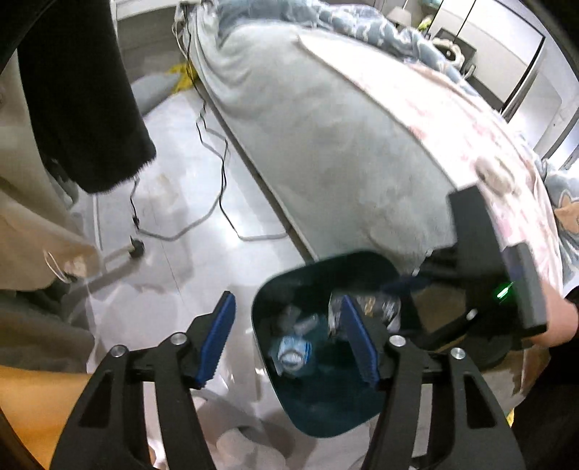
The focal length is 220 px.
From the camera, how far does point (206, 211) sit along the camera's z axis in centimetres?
60.4

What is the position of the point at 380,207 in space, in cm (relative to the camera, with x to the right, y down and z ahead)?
(12.7, -4.4, 28.4)

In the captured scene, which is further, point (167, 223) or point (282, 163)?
point (167, 223)

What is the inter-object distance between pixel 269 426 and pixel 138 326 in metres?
0.39

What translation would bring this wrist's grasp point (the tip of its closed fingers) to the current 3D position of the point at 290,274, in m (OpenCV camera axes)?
(0.003, 0.008, 0.136)

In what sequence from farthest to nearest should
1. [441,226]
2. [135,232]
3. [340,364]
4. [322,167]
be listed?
1. [135,232]
2. [340,364]
3. [322,167]
4. [441,226]

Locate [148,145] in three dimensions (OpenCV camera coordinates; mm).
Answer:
(-218, -147, 274)

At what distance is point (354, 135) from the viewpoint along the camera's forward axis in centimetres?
29.1

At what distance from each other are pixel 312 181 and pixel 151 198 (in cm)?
50.4

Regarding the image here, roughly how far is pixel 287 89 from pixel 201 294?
497 millimetres

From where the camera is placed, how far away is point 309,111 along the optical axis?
345mm

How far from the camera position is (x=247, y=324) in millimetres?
491

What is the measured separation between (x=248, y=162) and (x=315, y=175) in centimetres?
40.7

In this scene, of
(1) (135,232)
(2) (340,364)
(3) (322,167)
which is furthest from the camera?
(1) (135,232)

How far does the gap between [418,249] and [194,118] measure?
949 millimetres

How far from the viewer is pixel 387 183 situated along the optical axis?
268mm

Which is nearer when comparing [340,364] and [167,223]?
[340,364]

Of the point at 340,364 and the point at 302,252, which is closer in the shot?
the point at 340,364

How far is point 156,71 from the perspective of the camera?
96.4 centimetres

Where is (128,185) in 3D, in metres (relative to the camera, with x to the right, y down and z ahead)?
(-0.530, -0.179, 0.587)

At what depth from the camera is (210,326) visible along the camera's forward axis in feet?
0.28

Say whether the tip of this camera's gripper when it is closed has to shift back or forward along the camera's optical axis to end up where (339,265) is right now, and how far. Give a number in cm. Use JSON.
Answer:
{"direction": "forward", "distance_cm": 17.4}

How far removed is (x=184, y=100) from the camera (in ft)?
2.81

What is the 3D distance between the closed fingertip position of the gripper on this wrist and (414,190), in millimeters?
217

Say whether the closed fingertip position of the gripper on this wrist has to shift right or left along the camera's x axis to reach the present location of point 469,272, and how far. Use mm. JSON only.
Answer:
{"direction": "right", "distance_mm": 87}

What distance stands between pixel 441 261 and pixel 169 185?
0.71 m

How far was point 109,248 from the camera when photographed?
48.1 centimetres
